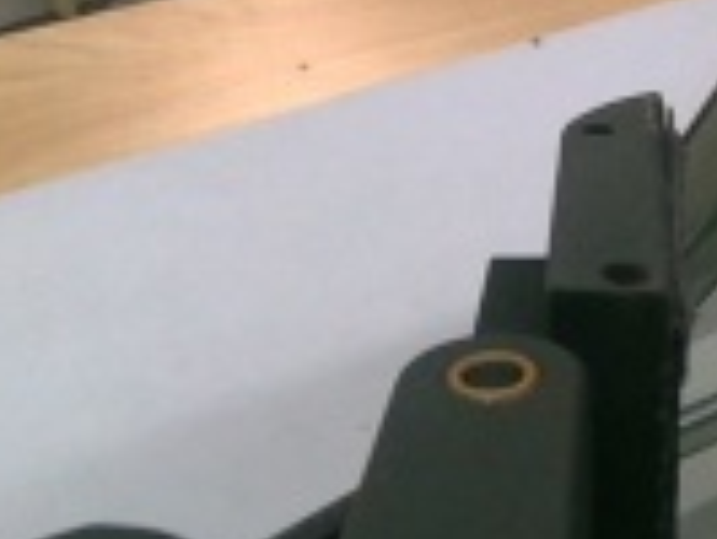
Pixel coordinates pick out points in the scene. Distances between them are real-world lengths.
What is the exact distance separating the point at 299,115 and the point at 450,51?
7.6 centimetres

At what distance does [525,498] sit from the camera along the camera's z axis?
0.065 m

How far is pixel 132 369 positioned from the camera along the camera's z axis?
0.265 meters

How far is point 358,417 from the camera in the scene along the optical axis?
9.85 inches

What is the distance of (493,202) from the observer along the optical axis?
0.960 ft

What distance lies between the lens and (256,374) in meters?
0.261

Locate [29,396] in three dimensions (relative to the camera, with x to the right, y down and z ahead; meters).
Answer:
(-0.065, 0.025, 0.262)

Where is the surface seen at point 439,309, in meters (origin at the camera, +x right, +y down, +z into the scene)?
(0.019, 0.009, 0.269)

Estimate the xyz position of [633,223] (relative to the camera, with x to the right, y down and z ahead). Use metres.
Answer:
(0.021, -0.003, 0.089)

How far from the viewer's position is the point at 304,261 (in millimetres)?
284

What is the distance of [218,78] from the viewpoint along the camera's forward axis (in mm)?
373

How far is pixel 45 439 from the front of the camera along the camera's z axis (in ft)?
0.836

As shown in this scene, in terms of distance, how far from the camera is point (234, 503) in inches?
9.42
